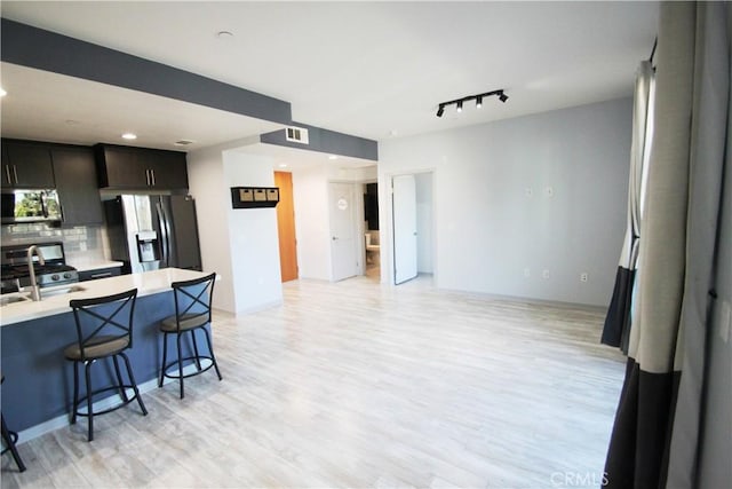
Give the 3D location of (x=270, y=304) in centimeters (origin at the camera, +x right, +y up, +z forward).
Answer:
(-156, -97, 533)

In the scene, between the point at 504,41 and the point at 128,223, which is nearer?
the point at 504,41

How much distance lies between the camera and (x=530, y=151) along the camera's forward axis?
4828 millimetres

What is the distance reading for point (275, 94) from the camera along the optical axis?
3.42 m

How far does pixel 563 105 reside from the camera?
14.4 ft

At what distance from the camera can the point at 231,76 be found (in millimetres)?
2932

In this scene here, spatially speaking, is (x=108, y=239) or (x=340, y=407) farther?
(x=108, y=239)

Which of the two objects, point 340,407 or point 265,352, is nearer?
point 340,407

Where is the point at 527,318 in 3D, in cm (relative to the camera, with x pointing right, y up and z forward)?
(215, -99, 434)

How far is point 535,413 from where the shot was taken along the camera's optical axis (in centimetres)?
241

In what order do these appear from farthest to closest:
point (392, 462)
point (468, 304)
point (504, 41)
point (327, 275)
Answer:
point (327, 275), point (468, 304), point (504, 41), point (392, 462)

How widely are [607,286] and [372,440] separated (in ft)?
13.2

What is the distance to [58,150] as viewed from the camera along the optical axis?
4.08 m

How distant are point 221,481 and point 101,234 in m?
4.33

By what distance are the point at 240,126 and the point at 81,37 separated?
155cm

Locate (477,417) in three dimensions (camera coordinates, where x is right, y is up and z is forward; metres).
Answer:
(0.82, -1.27, 2.40)

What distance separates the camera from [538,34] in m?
2.46

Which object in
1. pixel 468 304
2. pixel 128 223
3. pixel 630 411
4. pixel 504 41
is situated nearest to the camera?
pixel 630 411

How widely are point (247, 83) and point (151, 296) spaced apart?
2164 mm

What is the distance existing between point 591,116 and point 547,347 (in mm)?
3123

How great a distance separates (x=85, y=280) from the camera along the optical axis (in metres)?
4.19

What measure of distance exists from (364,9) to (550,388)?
10.3ft

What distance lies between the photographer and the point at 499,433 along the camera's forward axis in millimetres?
2223
